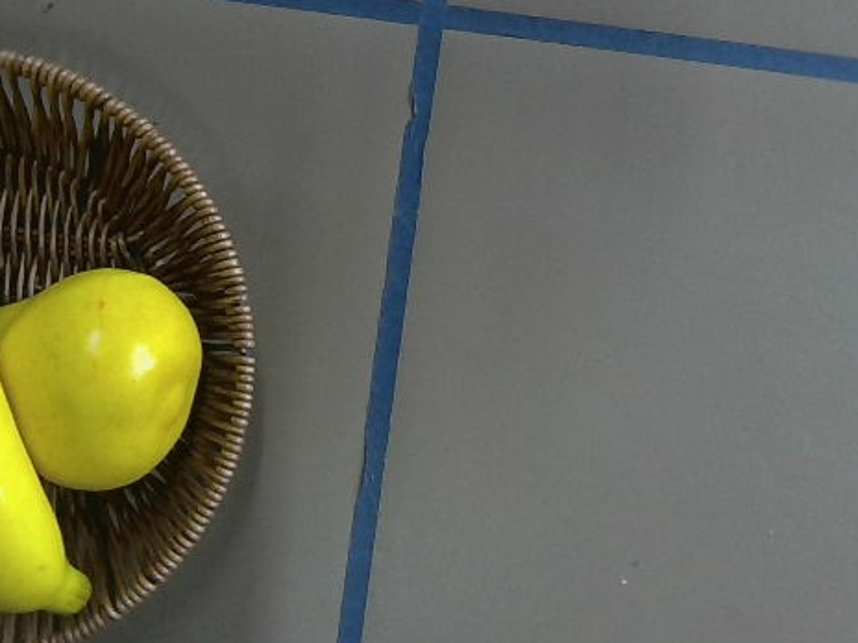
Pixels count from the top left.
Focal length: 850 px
Input: Give your best guess for how wide the yellow pear at (x=95, y=376) is.
Output: 6.4 centimeters
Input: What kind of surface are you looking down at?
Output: It is a plain grey surface marked with strips of blue tape.
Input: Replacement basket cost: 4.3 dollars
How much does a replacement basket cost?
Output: 4.3 dollars
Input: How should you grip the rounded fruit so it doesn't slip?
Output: Gently, around its widest part
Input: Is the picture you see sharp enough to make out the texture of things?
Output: Yes, it is clear enough to make out fine texture, though a little grainy.
